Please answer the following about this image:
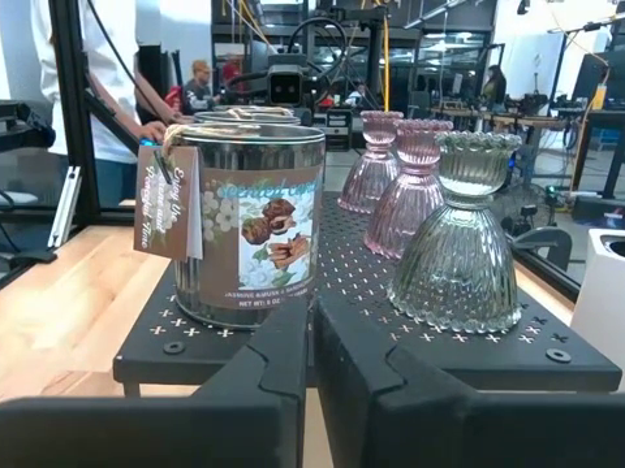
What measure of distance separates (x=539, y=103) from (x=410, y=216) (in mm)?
5548

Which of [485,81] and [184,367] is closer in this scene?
[184,367]

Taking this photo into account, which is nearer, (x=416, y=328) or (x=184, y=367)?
(x=184, y=367)

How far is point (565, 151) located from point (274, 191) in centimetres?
538.2

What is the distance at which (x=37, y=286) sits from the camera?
50.7 centimetres

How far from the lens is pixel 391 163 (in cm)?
41.7

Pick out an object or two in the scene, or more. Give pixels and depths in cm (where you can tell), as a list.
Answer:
- labelled silver holder (248,234): 18.6 cm
- clear greenish cup (460,234)

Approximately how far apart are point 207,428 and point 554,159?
5.693 metres

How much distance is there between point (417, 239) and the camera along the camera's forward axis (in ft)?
0.771

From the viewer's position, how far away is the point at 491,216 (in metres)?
0.218

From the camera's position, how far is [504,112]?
204.65 inches

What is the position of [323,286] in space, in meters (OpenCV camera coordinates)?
(0.006, 0.032, 0.257)

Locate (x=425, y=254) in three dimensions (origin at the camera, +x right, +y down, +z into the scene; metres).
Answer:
(0.058, 0.011, 0.226)

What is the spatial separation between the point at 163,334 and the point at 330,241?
170mm

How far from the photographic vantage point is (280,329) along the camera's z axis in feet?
0.263

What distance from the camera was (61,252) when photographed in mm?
617

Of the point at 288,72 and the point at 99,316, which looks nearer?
the point at 99,316

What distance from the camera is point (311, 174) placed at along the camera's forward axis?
19.7 cm
